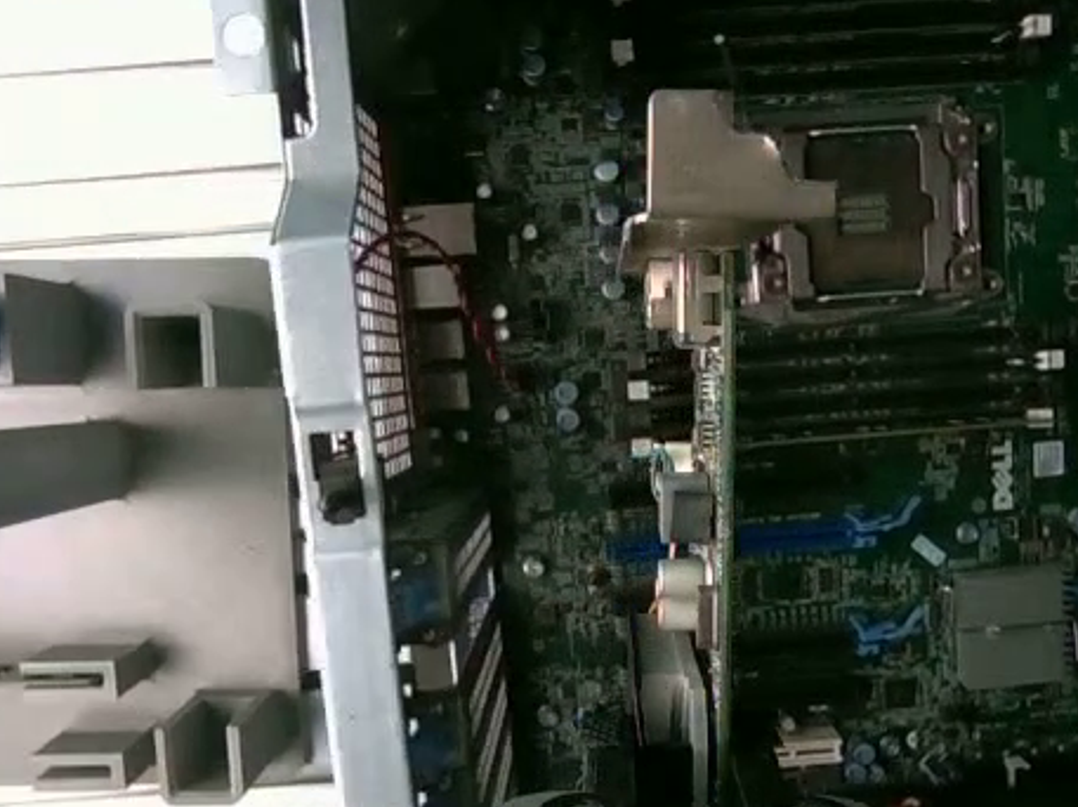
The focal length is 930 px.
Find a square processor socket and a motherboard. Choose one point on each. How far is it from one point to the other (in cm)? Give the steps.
Square processor socket: at (902, 237), depth ≈ 33.6 cm
Motherboard: at (975, 390), depth ≈ 34.3 cm
Gap in the image plane ≈ 6.2 cm
Depth gap = 34.3 - 33.6 = 0.7 cm
Total distance = sqrt(gap in the image plane^2 + depth gap^2) = sqrt(6.2^2 + 0.7^2) = 6.2 cm
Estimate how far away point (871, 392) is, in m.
0.344
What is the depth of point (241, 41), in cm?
19.9
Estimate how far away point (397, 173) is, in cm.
31.6
